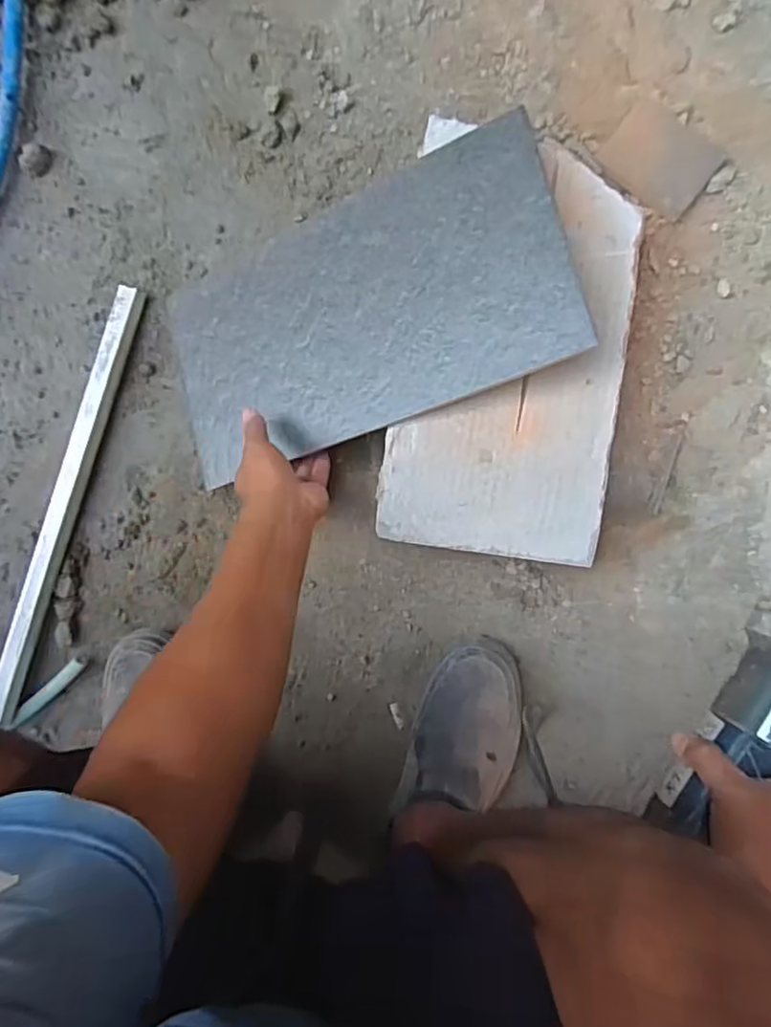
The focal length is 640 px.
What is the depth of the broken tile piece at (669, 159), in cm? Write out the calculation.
Opposite edges: (617, 127), (702, 192)
Actual span ≈ 10.1 cm
Span in pixels = √((702 - 617)² + (192 - 127)²) = 107 px
Distance = focal length · actual span / span in pixels = 640 · 10.1 / 107 = 60.4 cm
